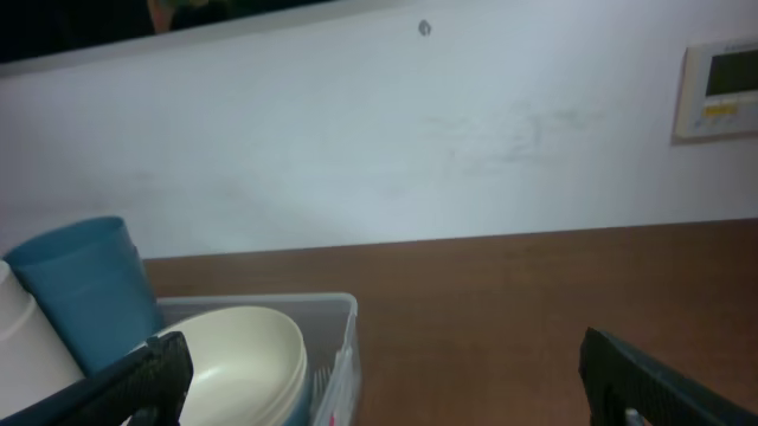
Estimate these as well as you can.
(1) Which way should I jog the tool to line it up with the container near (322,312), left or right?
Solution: left
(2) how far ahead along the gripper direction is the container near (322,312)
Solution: 9.1 inches
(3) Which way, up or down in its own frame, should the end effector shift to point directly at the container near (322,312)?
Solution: down
